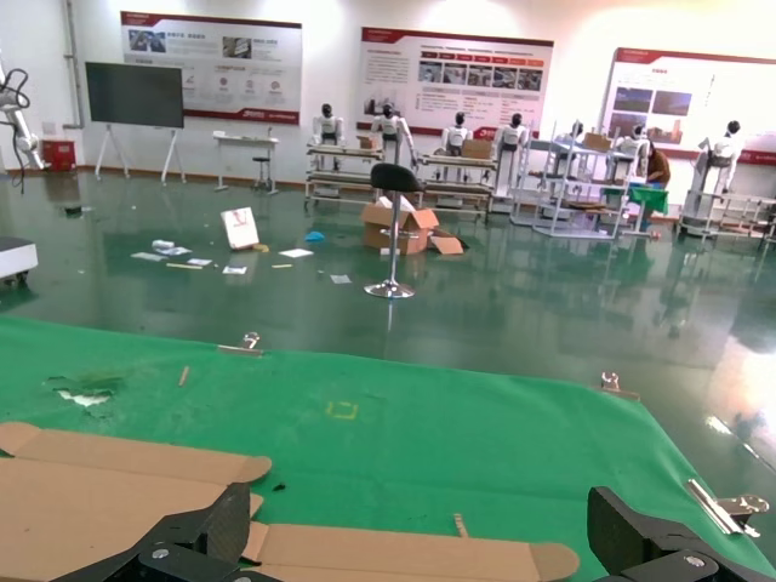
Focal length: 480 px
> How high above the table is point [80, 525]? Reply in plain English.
Measured up from the table, point [80, 525] is at 33 mm.
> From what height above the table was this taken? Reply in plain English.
The lens's height over the table is 358 mm.
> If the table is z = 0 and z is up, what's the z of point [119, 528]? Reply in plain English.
Point [119, 528] is 32 mm above the table.
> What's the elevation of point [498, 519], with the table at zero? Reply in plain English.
Relative to the table, the height of point [498, 519] is 0 mm.
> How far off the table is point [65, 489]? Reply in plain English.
Point [65, 489] is 17 mm above the table.
